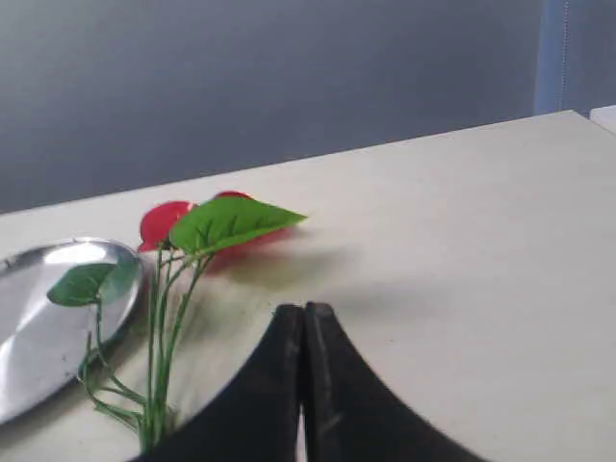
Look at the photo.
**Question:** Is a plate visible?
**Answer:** Yes.

